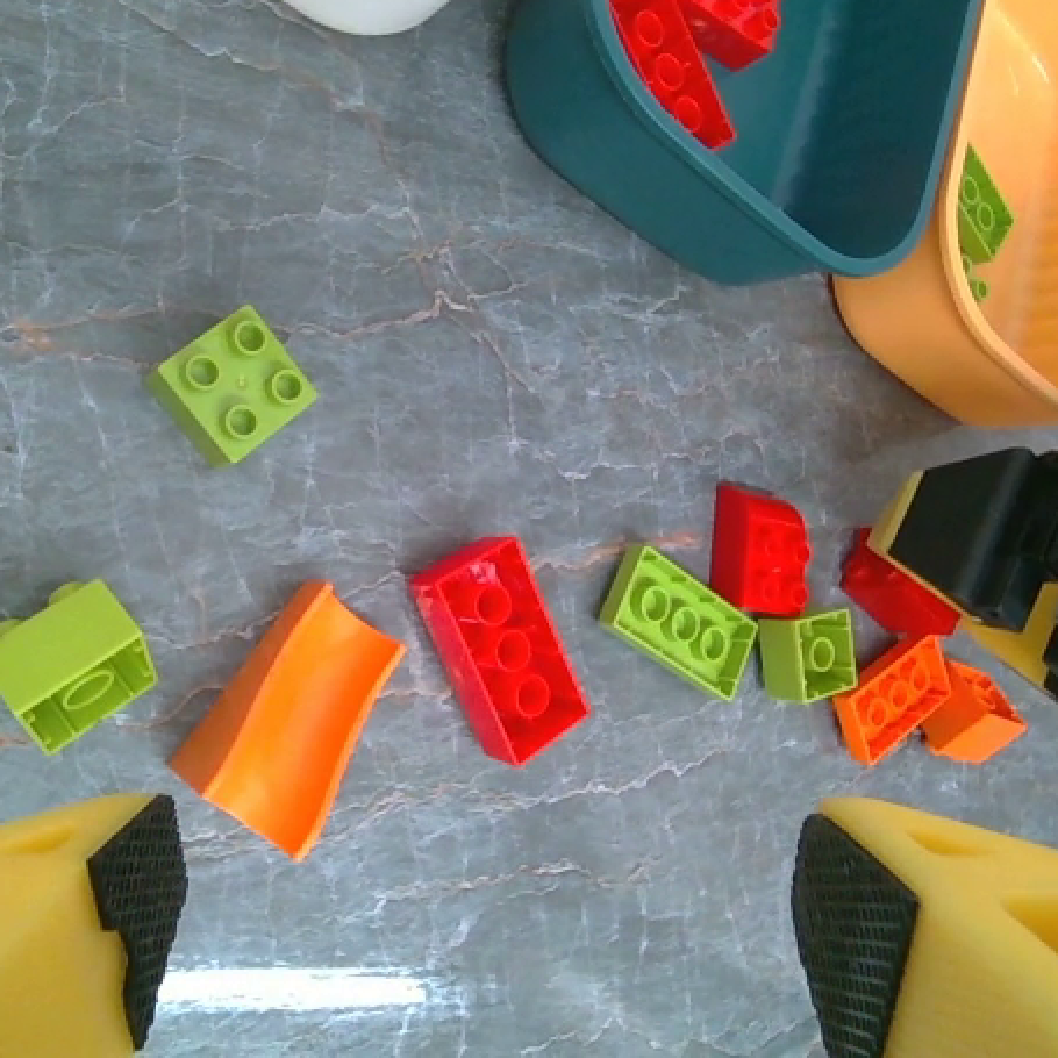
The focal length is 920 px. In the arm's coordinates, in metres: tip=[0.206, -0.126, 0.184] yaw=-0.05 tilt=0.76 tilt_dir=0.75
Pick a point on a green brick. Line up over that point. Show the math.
Green brick: pixel (233, 389)
Going straight down, the gripper lands at: (141, 680)
Error right in the image ≈ 0.021 m
Error up in the image ≈ 0.075 m
Image right, in the arm's axes = (cos(yaw), sin(yaw)) = (cos(-0.05), sin(-0.05)) = (0.999, -0.050)
Image up, in the arm's axes = (-sin(yaw), cos(yaw)) = (0.050, 0.999)
Move = error right · image right + error up · image up = 0.021 · (0.999, -0.050) + 0.075 · (0.050, 0.999) = (0.025, 0.074) m
Goal = tip + move = (0.206, -0.126) + (0.025, 0.074) = (0.231, -0.052) m
Distance to move = √(0.025² + 0.074²) = 0.078 m
Lined up to begin with (within 0.02 m)? 0.078 ≥ 0.02, so no
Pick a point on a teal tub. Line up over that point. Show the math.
Teal tub: pixel (826, 180)
Going straight down, the gripper lands at: (141, 680)
Error right in the image ≈ 0.261 m
Error up in the image ≈ 0.182 m
Image right, in the arm's axes = (cos(yaw), sin(yaw)) = (cos(-0.05), sin(-0.05)) = (0.999, -0.050)
Image up, in the arm's axes = (-sin(yaw), cos(yaw)) = (0.050, 0.999)
Move = error right · image right + error up · image up = 0.261 · (0.999, -0.050) + 0.182 · (0.050, 0.999) = (0.270, 0.169) m
Goal = tip + move = (0.206, -0.126) + (0.270, 0.169) = (0.476, 0.043) m
Distance to move = √(0.270² + 0.169²) = 0.319 m
Lined up to begin with (within 0.02 m)? 0.319 ≥ 0.02, so no
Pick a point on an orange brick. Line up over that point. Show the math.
Orange brick: pixel (903, 687)
Going straight down, the gripper lands at: (141, 680)
Error right in the image ≈ 0.313 m
Error up in the image ≈ -0.027 m
Image right, in the arm's axes = (cos(yaw), sin(yaw)) = (cos(-0.05), sin(-0.05)) = (0.999, -0.050)
Image up, in the arm's axes = (-sin(yaw), cos(yaw)) = (0.050, 0.999)
Move = error right · image right + error up · image up = 0.313 · (0.999, -0.050) + (-0.027) · (0.050, 0.999) = (0.311, -0.043) m
Goal = tip + move = (0.206, -0.126) + (0.311, -0.043) = (0.517, -0.169) m
Distance to move = √(0.311² + (-0.043)²) = 0.314 m
Lined up to begin with (within 0.02 m)? 0.314 ≥ 0.02, so no
